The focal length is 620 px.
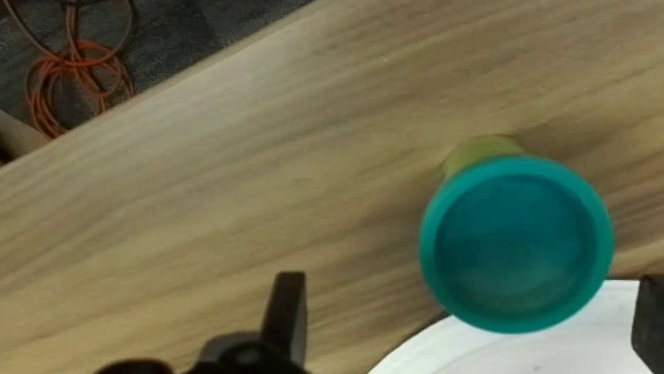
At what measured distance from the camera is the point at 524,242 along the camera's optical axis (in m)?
0.167

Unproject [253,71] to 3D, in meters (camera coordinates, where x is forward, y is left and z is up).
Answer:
(0.212, 0.026, 0.039)

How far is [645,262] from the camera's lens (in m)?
0.215

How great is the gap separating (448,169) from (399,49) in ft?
0.140

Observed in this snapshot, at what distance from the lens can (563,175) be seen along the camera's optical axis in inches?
6.07

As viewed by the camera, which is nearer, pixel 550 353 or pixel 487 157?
pixel 487 157

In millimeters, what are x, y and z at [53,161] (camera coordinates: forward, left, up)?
(232, 102, 9)

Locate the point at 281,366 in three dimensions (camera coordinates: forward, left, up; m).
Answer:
(0.111, 0.009, -0.033)

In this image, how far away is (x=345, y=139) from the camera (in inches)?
8.46

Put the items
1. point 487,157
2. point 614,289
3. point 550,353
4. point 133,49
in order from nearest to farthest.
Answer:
point 487,157
point 614,289
point 550,353
point 133,49

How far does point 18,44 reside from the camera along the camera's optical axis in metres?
1.359

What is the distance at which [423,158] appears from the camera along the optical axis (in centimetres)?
21.3

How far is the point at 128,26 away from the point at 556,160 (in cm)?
125.6

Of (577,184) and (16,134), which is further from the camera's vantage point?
(16,134)

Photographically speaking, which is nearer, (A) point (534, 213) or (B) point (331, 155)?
(A) point (534, 213)

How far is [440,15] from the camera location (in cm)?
19.8

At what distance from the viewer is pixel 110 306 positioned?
0.816ft

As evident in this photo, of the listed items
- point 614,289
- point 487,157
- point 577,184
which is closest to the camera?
point 577,184

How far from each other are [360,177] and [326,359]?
3.04 inches

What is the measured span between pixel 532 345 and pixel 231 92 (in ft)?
0.474

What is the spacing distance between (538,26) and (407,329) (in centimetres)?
11.9

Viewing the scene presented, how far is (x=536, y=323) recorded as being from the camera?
0.167 metres

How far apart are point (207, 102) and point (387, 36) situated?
0.217 ft
